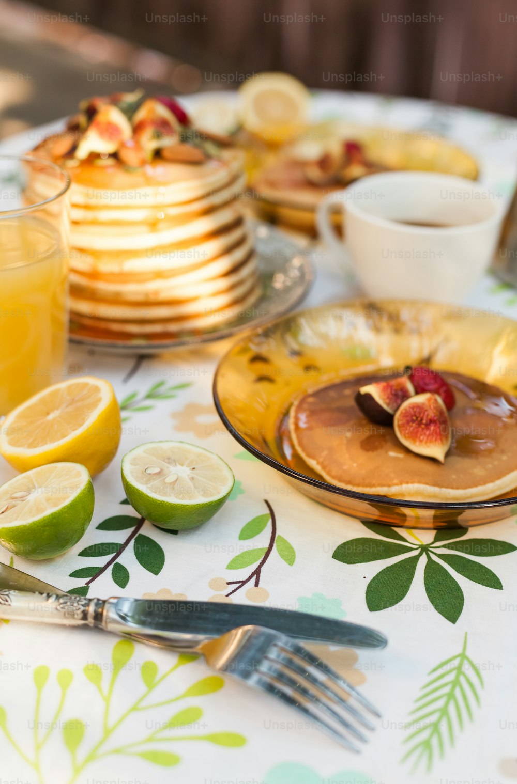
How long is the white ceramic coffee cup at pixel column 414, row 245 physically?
about 110 mm
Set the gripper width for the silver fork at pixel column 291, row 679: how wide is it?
about 22 mm
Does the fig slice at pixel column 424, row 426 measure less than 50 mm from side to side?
yes
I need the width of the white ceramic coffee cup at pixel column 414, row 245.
about 78 mm
